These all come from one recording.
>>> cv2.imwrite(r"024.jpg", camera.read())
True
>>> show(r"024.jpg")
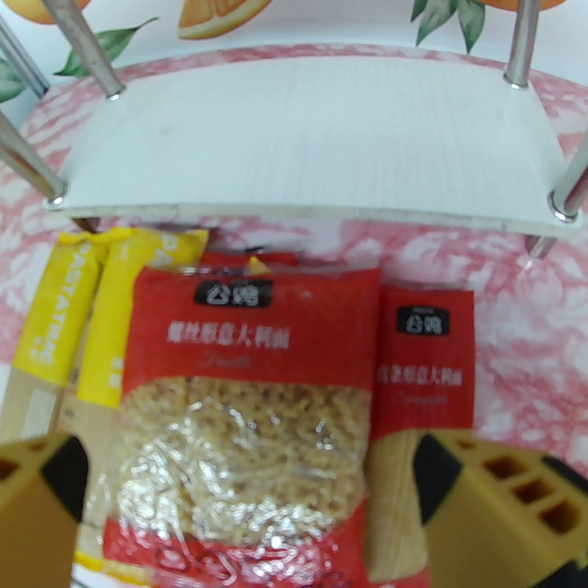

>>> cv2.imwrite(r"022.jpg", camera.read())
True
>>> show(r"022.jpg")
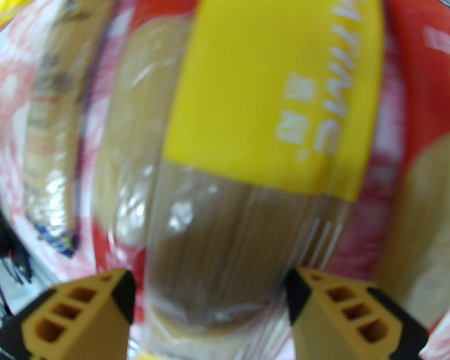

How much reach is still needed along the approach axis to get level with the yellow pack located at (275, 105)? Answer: Around 1.8 cm
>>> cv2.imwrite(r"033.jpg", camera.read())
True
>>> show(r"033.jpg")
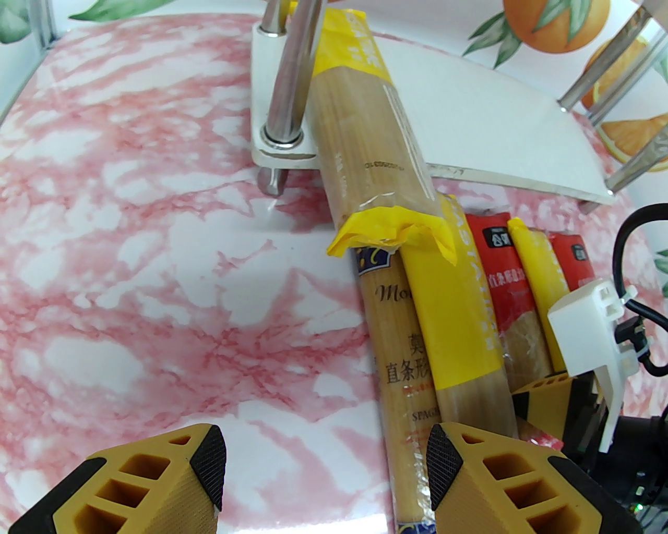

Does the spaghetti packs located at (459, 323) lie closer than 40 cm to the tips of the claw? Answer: Yes
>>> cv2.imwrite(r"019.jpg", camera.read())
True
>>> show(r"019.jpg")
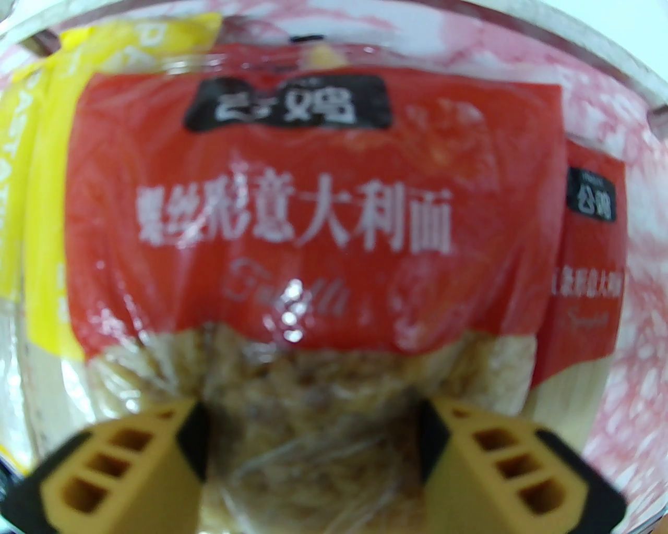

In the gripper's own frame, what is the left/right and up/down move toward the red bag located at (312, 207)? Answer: Left: 0.2 cm, up: 5.9 cm
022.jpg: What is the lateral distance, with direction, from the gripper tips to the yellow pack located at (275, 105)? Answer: Right: 1.9 cm
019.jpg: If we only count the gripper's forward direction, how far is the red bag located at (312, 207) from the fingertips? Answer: Around 1.3 cm
